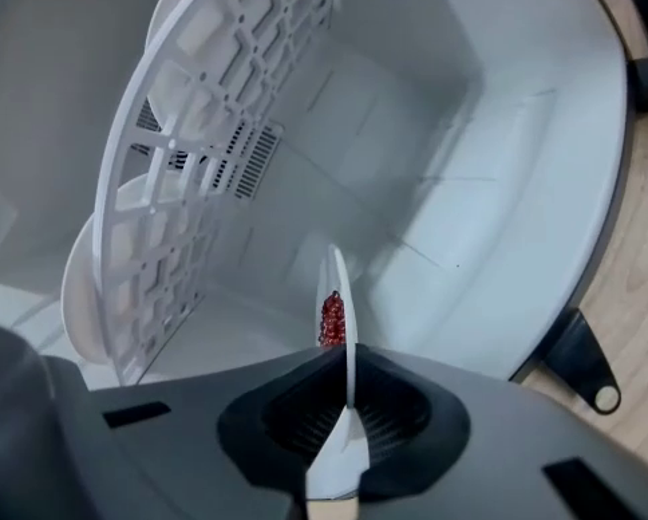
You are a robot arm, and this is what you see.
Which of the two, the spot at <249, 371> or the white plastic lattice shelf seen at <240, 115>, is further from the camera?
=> That's the white plastic lattice shelf seen at <240, 115>.
